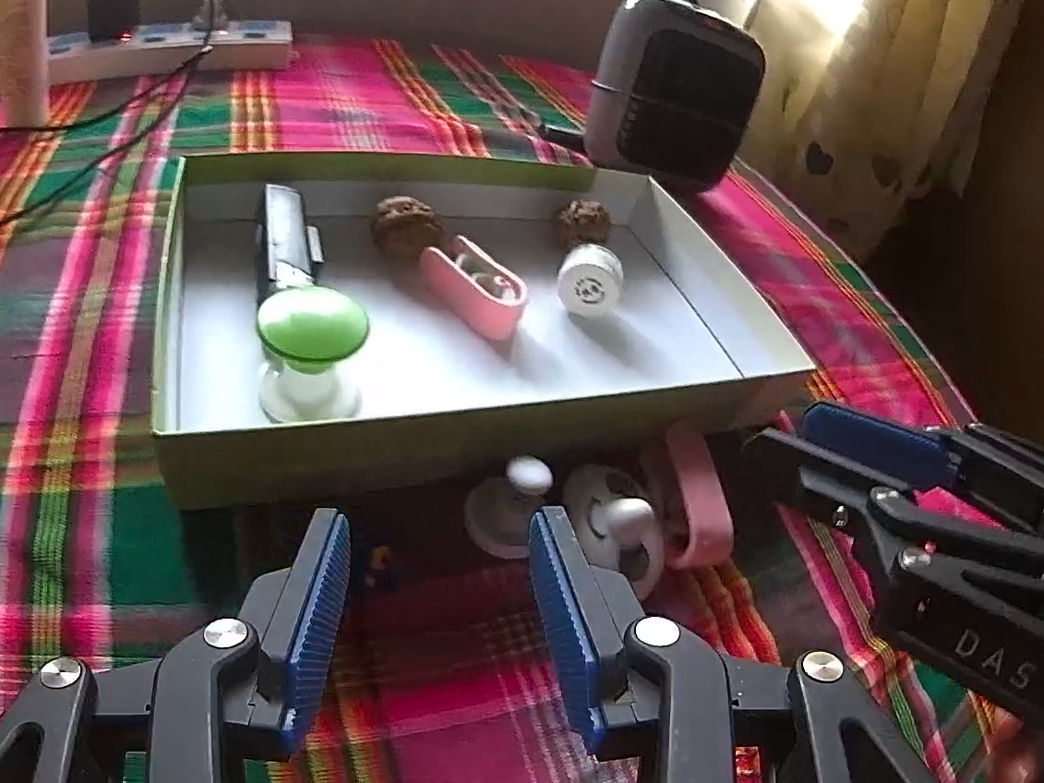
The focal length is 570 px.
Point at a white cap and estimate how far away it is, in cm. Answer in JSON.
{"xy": [589, 282], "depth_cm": 23.0}
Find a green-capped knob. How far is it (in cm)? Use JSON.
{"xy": [312, 328], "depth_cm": 15.9}
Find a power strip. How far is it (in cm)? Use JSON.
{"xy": [251, 44], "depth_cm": 36.7}
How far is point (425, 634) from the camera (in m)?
0.140
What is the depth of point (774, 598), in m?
0.165
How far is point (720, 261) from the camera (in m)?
0.247
